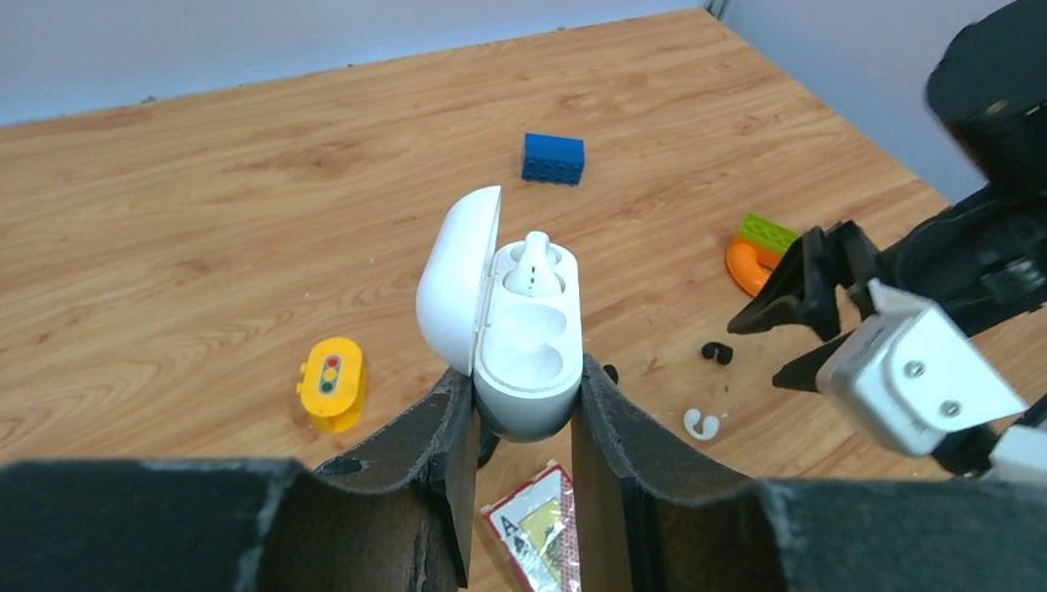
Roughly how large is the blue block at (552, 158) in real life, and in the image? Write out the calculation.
True size ≈ 6.3 cm
Endpoints: (524, 155), (584, 162)
Size in pixels = √((584 - 524)² + (162 - 155)²) = 60 px
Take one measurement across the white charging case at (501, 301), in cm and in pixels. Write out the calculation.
True size ≈ 5.1 cm
Endpoints: (443, 221), (573, 399)
Size in pixels = √((573 - 443)² + (399 - 221)²) = 220 px
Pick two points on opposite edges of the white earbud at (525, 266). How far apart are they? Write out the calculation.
True size ≈ 1.3 cm
Endpoints: (509, 271), (555, 260)
Size in pixels = √((555 - 509)² + (271 - 260)²) = 47 px
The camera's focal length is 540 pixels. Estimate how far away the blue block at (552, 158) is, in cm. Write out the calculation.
Distance = focal length × true size / size in pixels = 540 × 6.3 / 60 = 56.7 cm
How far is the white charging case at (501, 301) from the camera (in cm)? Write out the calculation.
Distance = focal length × true size / size in pixels = 540 × 5.1 / 220 = 12.5 cm
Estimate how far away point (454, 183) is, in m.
0.556
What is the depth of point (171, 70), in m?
0.566
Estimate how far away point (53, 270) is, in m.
0.431
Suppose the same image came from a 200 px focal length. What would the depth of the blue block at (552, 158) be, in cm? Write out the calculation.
Distance = focal length × true size / size in pixels = 200 × 6.3 / 60 = 21.0 cm
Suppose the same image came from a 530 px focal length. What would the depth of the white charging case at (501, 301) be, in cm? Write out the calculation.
Distance = focal length × true size / size in pixels = 530 × 5.1 / 220 = 12.3 cm
